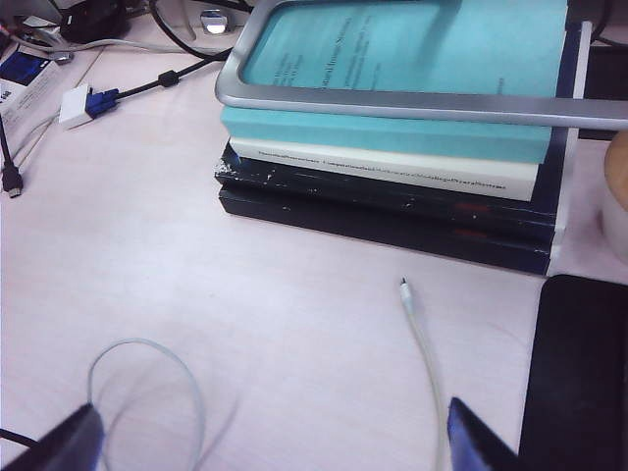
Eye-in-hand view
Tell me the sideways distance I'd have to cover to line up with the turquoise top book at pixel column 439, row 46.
95 millimeters right, more or less.
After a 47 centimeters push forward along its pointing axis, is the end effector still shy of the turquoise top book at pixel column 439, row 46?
no
